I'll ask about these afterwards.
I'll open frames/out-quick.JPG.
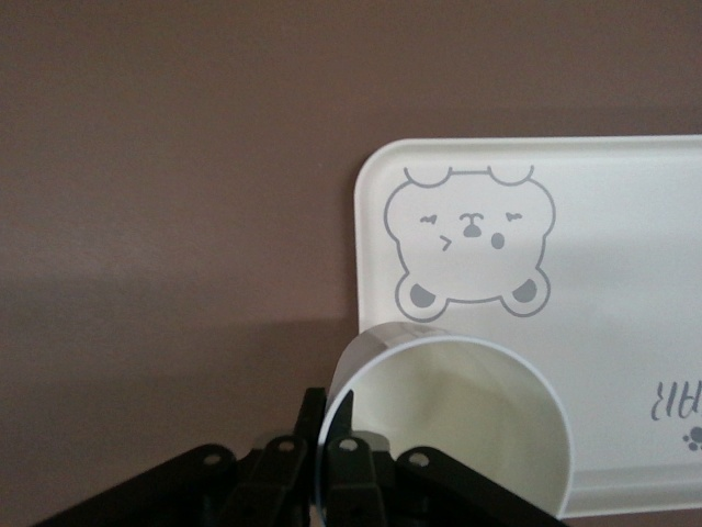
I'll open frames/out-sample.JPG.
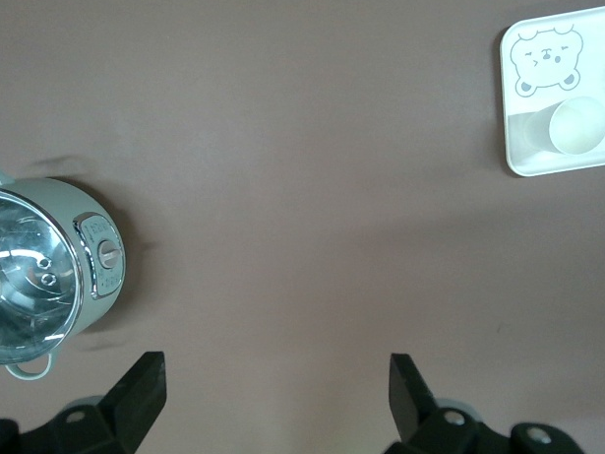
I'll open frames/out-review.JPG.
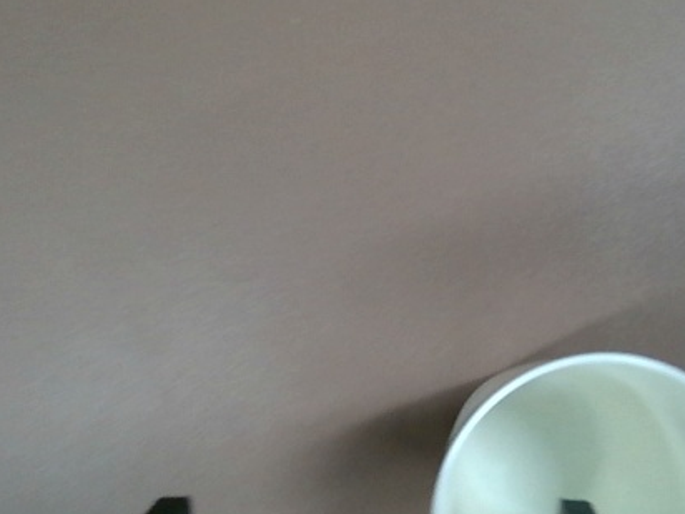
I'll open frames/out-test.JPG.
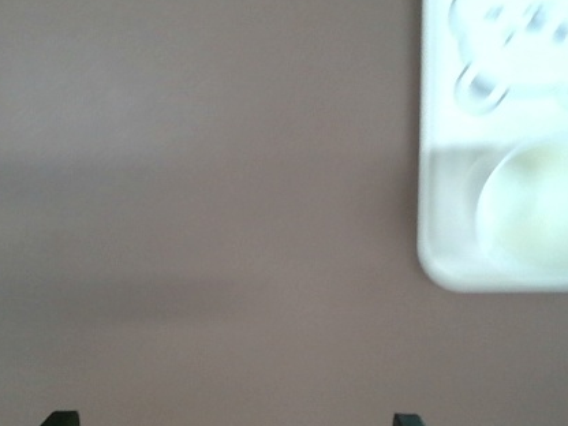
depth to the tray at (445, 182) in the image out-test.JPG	14.1 inches.
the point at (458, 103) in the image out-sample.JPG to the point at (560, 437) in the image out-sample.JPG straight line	21.9 inches.
